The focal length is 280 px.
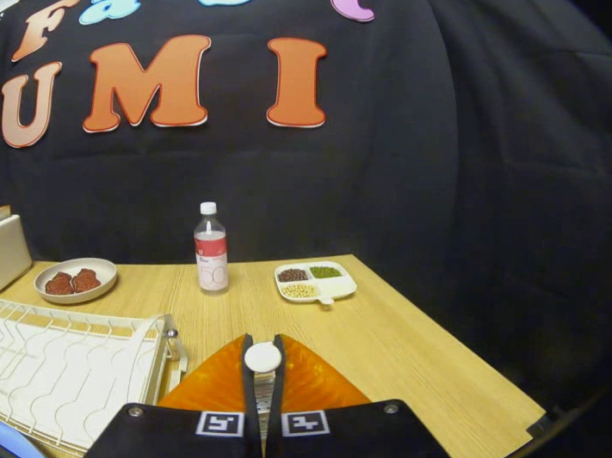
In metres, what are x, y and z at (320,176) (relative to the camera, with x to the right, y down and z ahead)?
(0.039, -0.148, 0.689)

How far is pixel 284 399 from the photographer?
0.085 metres

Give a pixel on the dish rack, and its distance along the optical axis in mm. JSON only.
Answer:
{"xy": [46, 361], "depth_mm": 203}

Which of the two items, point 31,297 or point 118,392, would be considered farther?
point 31,297

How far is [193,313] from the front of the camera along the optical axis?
414 millimetres

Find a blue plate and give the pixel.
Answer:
[5, 434]

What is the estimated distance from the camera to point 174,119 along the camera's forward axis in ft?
1.850

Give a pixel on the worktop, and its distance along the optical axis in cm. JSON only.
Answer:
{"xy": [390, 339], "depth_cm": 36.8}

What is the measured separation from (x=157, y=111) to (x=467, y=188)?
84.4cm

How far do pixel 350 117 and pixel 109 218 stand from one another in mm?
688

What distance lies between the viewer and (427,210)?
2.428 ft

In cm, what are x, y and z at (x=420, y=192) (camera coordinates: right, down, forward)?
(31.9, -11.0, 72.9)

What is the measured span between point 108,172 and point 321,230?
0.570 metres

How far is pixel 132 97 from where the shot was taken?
518mm

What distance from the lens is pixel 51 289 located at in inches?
14.37

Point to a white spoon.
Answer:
(262,357)

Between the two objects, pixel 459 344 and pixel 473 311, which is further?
pixel 473 311

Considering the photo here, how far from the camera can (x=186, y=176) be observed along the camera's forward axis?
61.0 centimetres

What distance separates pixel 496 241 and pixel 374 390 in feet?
1.945

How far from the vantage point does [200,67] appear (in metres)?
0.542
